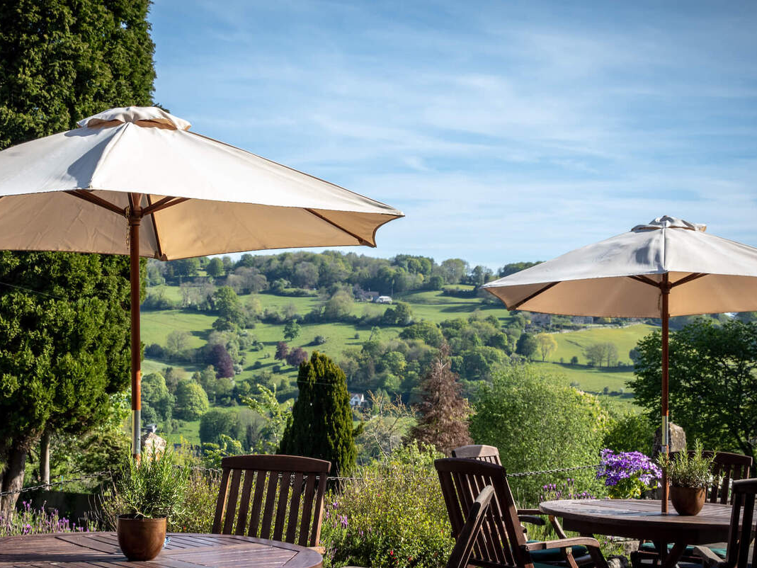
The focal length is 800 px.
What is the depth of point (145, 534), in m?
2.877
